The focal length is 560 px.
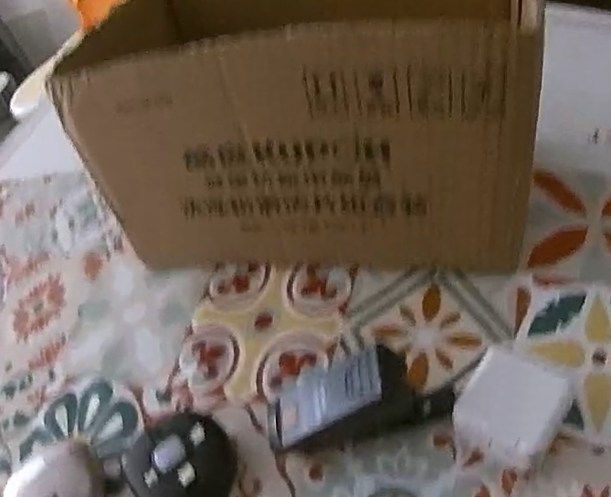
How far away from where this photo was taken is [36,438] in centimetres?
30.0

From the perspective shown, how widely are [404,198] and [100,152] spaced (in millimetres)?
158

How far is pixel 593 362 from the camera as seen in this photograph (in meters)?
0.25

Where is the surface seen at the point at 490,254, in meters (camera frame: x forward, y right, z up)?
(0.284, 0.096, -0.001)

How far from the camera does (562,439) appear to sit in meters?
0.23

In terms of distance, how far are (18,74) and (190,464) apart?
1.93 meters

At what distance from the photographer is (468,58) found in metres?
0.20

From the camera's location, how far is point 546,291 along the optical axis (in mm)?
286

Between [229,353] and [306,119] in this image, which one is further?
[229,353]

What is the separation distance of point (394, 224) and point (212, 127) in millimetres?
102

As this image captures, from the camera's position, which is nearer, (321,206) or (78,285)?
(321,206)

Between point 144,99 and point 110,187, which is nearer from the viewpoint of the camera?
point 144,99

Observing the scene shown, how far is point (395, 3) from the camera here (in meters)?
0.33

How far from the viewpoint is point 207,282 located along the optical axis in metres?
0.35

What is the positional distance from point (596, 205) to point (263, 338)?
22.1 cm

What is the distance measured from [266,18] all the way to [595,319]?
27.8 cm

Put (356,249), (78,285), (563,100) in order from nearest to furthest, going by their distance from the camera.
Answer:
(356,249)
(78,285)
(563,100)

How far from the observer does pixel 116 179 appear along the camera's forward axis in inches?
11.72

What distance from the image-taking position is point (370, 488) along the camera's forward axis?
9.23 inches

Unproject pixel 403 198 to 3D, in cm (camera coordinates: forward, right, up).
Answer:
(26.8, 4.6, 2.4)

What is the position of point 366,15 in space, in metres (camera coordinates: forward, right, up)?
(0.344, 0.032, 0.153)

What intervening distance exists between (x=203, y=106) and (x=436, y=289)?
0.514 feet

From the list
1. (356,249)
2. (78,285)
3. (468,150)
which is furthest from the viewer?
(78,285)
